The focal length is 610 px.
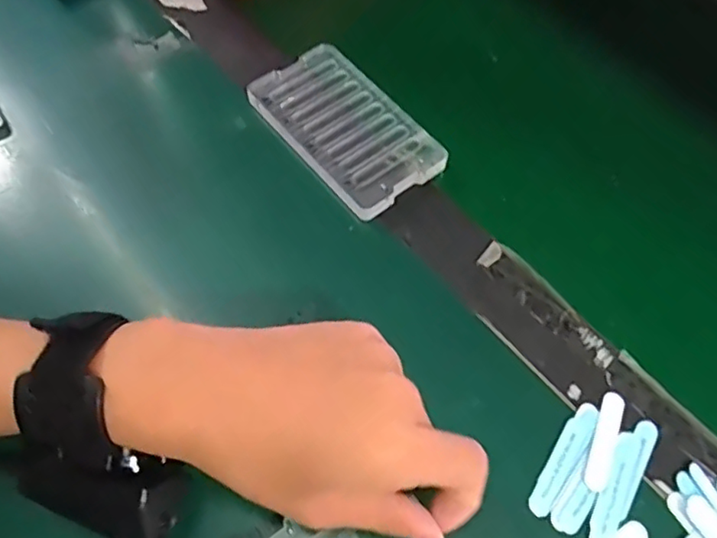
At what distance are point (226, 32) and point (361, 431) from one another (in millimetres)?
313

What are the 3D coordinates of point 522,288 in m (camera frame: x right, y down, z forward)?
(0.092, 0.011, 0.341)

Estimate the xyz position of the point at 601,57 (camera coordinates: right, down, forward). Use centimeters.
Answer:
(24.2, -21.0, 60.5)

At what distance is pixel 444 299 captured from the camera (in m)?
0.34

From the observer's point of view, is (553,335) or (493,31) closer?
(553,335)

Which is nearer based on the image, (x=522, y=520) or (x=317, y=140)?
(x=522, y=520)

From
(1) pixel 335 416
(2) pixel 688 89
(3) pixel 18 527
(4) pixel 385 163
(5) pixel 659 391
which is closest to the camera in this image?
(1) pixel 335 416

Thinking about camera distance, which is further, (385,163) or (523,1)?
(523,1)

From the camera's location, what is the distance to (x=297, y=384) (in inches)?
9.41

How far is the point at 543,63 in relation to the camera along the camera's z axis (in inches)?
23.41

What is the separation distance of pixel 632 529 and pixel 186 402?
0.21 m

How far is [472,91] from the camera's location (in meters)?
0.59

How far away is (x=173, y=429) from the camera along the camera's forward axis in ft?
0.75

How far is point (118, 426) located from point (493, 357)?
0.617ft

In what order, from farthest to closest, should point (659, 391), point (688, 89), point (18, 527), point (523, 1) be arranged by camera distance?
point (688, 89) > point (523, 1) > point (659, 391) > point (18, 527)

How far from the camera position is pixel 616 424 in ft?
1.00

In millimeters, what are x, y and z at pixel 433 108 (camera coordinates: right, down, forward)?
(72, -153, 582)

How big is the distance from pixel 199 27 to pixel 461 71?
0.25 m

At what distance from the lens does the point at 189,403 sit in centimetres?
23.0

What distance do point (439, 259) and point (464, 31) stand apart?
0.940 ft

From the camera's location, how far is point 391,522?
0.26 m

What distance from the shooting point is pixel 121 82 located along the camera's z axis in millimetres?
416

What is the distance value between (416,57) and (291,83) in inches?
7.36
